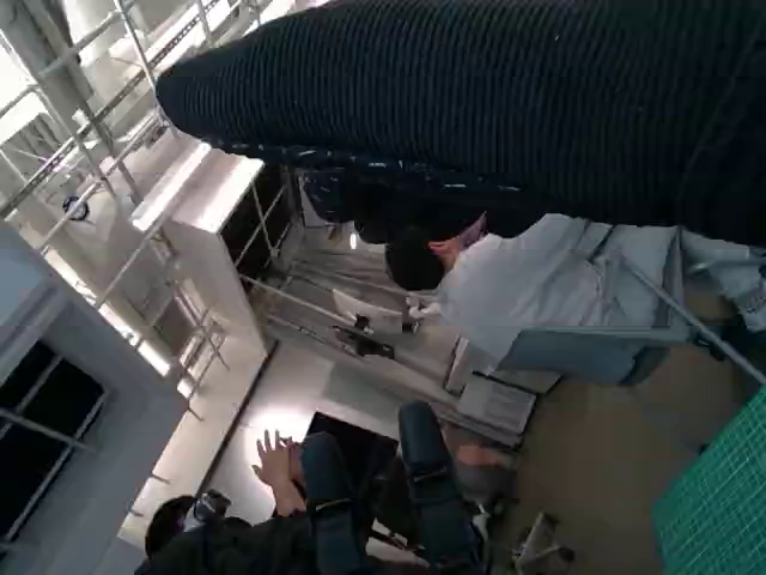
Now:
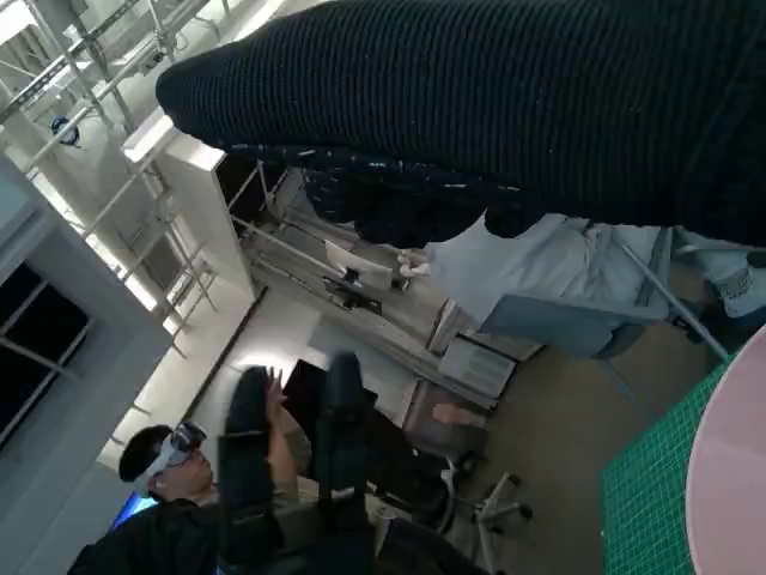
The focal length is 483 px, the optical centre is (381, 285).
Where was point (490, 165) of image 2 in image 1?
on the gripper
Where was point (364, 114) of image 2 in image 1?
moved
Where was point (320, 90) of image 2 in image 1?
moved
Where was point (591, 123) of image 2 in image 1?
on the gripper
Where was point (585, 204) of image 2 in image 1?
on the gripper
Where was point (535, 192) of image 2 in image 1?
on the gripper
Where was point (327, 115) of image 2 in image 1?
moved
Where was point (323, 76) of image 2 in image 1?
moved
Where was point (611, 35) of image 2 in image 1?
on the gripper
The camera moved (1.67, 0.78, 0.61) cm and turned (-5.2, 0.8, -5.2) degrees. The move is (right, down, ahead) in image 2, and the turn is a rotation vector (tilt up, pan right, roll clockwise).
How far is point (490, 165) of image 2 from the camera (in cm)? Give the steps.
Match in image 1: it moves with the camera, so can't triangulate
Estimated depth ~ 8.4 cm
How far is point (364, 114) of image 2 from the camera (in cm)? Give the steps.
Match in image 1: it moved, so can't triangulate
Estimated depth ~ 8.5 cm
